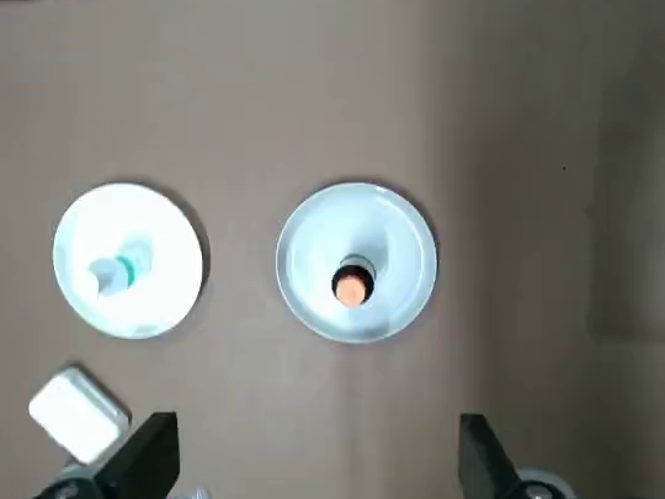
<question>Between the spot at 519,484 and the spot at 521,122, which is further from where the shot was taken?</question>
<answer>the spot at 521,122</answer>
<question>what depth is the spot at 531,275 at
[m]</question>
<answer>0.547 meters</answer>
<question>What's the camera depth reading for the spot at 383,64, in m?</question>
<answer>0.532 meters</answer>
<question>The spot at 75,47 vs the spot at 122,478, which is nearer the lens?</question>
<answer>the spot at 122,478</answer>
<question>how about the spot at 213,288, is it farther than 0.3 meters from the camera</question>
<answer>yes</answer>
